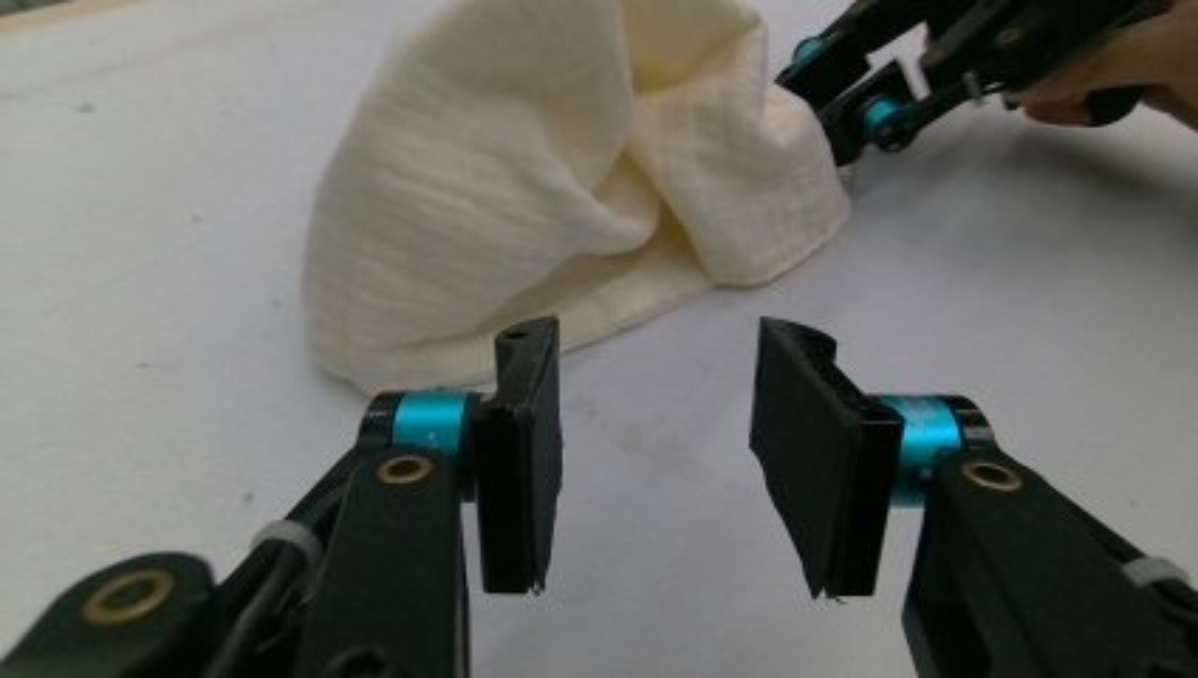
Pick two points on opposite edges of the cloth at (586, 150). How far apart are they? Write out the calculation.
Physical size ≈ 14.3 cm
Endpoints: (310, 248), (771, 85)
Size in the image = sqrt((771 - 310)^2 + (248 - 85)^2) = 489 px
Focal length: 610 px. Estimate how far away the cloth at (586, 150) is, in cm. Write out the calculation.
Depth = focal length * physical size / size in the image = 610 * 14.3 / 489 = 17.8 cm
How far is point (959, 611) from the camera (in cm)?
6.8
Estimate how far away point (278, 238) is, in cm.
21.4
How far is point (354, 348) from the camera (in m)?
0.167
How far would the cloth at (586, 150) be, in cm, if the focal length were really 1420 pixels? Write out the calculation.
Depth = focal length * physical size / size in the image = 1420 * 14.3 / 489 = 41.5 cm
